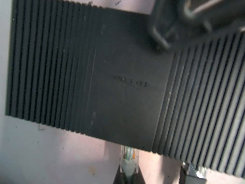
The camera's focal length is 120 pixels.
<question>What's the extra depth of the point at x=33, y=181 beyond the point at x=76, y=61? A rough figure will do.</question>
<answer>0.04 meters</answer>
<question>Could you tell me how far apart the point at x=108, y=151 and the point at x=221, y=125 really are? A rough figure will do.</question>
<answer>0.08 meters</answer>
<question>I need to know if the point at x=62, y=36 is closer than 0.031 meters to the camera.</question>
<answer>no</answer>
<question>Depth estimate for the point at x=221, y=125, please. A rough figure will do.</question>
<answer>0.06 meters</answer>
